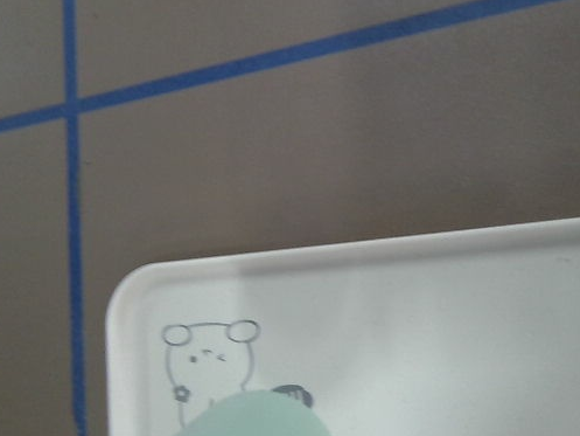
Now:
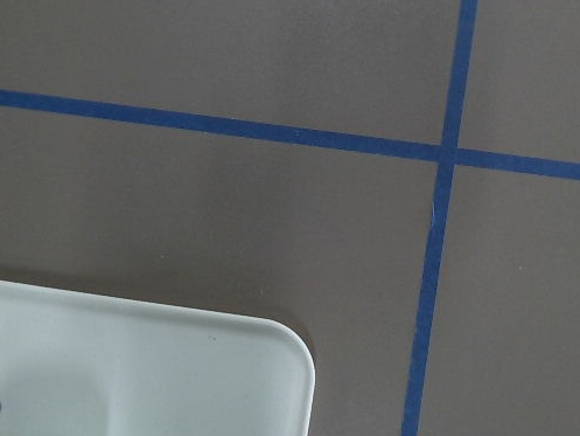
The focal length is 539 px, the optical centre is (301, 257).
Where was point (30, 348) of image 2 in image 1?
[333, 325]
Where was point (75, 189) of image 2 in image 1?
[344, 134]
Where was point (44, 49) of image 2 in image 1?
[280, 0]
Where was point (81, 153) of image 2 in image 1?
[341, 93]
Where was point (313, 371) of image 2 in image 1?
out of view
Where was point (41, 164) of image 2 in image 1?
[301, 119]
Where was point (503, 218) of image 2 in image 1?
out of view
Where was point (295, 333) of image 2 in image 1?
out of view
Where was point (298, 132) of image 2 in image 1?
out of view
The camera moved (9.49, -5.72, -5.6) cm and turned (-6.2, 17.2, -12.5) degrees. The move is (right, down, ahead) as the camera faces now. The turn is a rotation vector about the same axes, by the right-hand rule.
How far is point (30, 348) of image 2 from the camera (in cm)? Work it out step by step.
In image 1: (333, 325)
Lens distortion: small
With the camera's turn undone = (333, 325) rotated by (6.2, -17.2, 12.5) degrees = (161, 255)
Parallax in x = 161 − 30 = 131 px
Pixels from centre = 161 − 301 = -140 px
Depth = (focal length × move right − pixels from centre × move ahead) / parallax = (539 × 9.49 − (-140) × (-5.6)) / 131 = (5115.11 − 784) / 131 = 4331.11 / 131 = 33.1 cm
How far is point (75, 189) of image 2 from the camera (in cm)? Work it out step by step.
In image 1: (344, 134)
Lens distortion: small
With the camera's turn undone = (344, 134) rotated by (6.2, -17.2, 12.5) degrees = (214, 63)
Parallax in x = 214 − 75 = 139 px
Pixels from centre = 214 − 301 = -87 px
Depth = (focal length × move right − pixels from centre × move ahead) / parallax = (539 × 9.49 − (-87) × (-5.6)) / 139 = (5115.11 − 487.2) / 139 = 4627.91 / 139 = 33.3 cm
